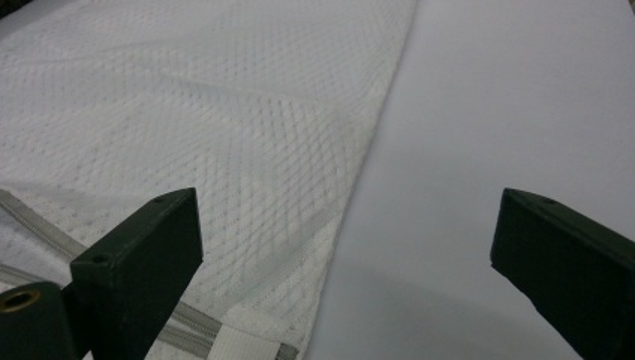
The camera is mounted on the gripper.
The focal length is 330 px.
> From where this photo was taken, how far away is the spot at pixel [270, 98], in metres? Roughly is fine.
Around 0.20 metres
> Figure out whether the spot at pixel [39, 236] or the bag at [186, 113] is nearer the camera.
The spot at pixel [39, 236]
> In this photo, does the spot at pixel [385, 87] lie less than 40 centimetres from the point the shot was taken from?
Yep
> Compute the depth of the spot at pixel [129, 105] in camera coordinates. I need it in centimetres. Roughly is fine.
Around 20 centimetres
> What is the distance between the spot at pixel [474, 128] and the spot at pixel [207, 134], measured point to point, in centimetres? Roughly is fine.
Around 15 centimetres
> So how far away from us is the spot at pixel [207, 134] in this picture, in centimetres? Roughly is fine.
Around 18 centimetres
